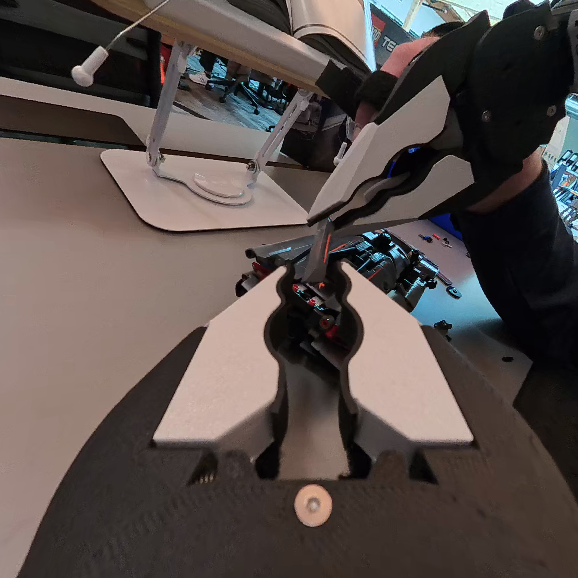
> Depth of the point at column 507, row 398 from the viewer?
Roughly 285 mm
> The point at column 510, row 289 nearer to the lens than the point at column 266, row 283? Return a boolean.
False
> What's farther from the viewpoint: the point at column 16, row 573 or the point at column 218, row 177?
The point at column 218, row 177
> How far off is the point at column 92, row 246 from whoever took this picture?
Roughly 261 mm
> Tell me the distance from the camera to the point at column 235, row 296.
Roughly 273 mm
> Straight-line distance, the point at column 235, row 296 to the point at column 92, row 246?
Roughly 120 mm
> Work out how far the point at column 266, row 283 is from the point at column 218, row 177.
Roughly 340 mm
